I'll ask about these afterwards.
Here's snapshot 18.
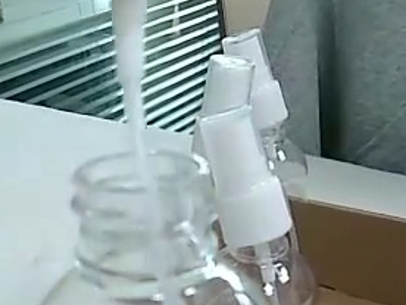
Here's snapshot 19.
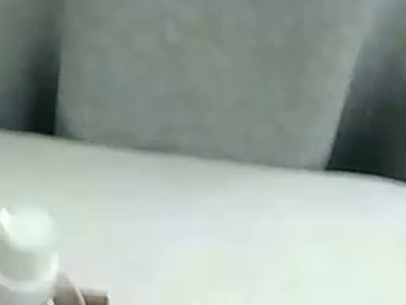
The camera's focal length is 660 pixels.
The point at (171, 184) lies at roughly 43.8 cm from the camera.
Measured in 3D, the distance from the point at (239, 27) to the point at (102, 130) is 12.2 cm.
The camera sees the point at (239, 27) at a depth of 40.1 cm.
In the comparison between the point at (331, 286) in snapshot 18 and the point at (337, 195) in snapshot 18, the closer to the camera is the point at (331, 286) in snapshot 18.
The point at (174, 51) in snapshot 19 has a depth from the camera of 41.9 cm.
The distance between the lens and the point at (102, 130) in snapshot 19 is 45.9 cm.
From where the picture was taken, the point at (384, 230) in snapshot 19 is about 42.2 cm away.
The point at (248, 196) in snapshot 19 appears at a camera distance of 43.2 cm.
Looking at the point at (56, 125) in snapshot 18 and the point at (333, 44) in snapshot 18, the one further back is the point at (56, 125) in snapshot 18.
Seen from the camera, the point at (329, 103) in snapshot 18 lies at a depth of 58.1 cm.
